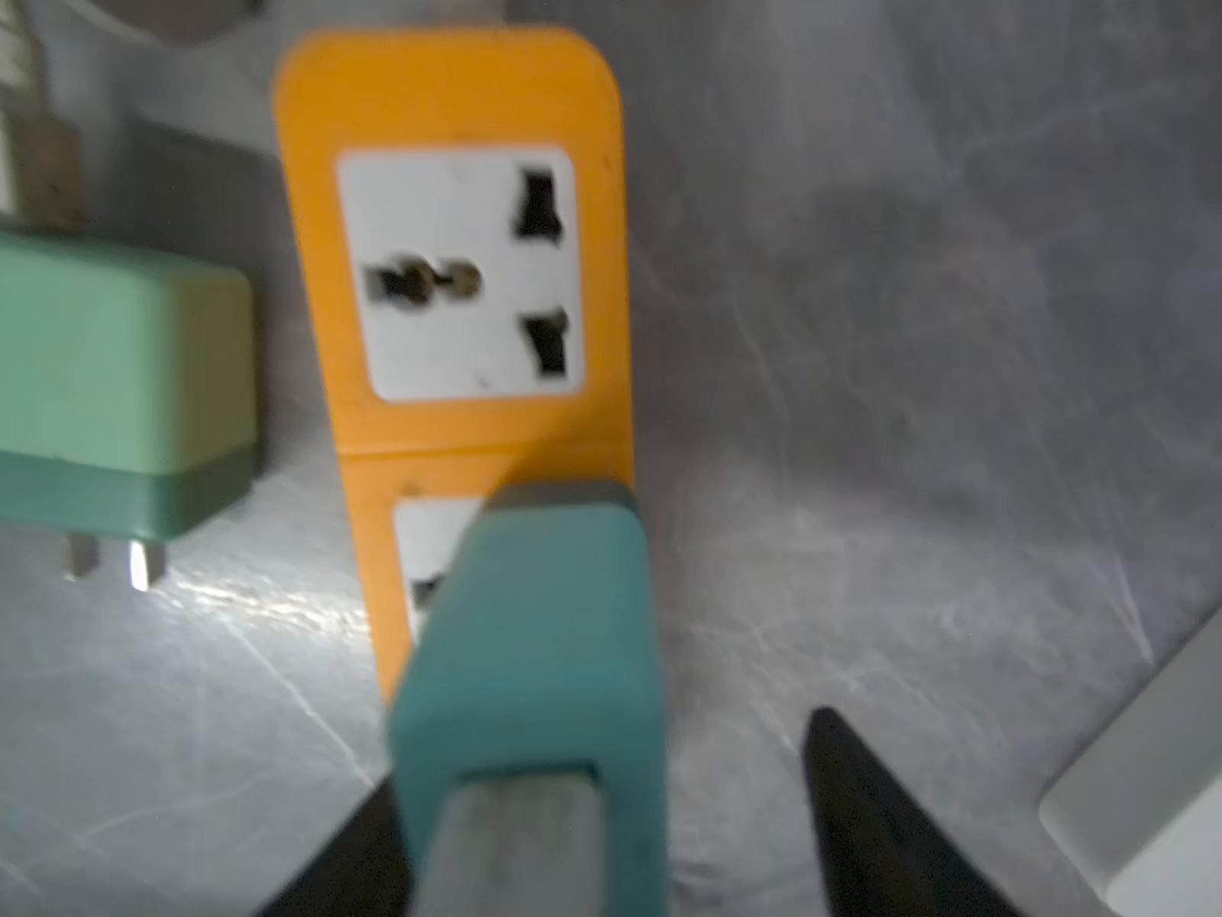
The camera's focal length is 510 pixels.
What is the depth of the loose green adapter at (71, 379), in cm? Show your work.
True span ≈ 4.8 cm
Edges: (54, 528), (88, 240)
Span in the image = √((88 - 54)² + (528 - 240)²) = 290 px
Distance = focal length × true span / span in the image = 510 × 4.8 / 290 = 8.4 cm
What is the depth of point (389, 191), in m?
0.07
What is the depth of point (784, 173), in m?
0.11
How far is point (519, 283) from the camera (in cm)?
7.8
